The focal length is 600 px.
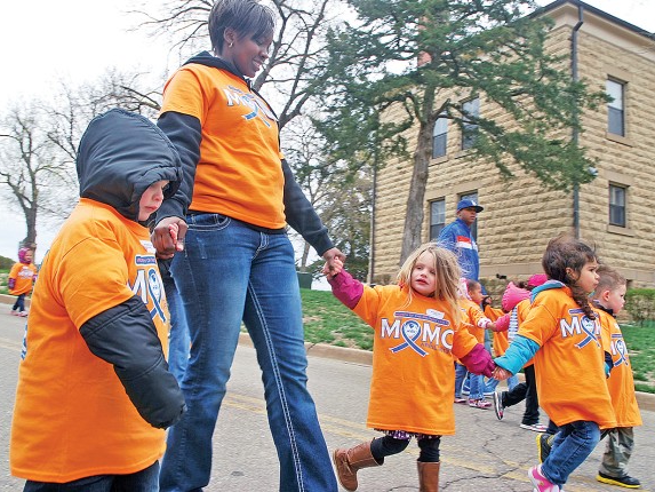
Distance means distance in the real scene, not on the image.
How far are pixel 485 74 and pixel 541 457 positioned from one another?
530 inches

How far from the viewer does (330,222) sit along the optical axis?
1657 inches

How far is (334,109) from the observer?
55.1 feet

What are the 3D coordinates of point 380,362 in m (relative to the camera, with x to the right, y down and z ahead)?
(0.29, 0.64, 3.30)

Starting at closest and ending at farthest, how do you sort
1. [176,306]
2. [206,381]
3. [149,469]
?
[149,469], [206,381], [176,306]

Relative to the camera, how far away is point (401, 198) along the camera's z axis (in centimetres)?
2441

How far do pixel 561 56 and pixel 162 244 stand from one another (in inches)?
655

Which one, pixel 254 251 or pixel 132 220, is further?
pixel 254 251

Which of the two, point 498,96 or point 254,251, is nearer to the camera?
point 254,251

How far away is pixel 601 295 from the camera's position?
4.17m

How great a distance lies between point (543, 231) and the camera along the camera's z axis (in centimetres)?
1860

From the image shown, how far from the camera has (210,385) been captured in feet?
8.19

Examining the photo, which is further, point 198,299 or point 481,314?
point 481,314

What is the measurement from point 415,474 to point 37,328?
2.68 metres

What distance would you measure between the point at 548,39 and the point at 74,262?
1836cm

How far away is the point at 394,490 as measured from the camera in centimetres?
336

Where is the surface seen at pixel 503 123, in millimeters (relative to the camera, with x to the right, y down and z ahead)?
(5776, -4032, 19709)

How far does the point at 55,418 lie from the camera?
168 centimetres

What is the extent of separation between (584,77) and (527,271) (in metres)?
6.26

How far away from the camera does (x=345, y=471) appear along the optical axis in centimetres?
338

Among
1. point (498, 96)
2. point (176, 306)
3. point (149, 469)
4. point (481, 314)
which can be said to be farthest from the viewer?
point (498, 96)

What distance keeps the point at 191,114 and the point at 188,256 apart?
59cm

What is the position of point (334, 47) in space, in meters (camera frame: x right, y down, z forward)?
(0.19, -5.36, 16.22)
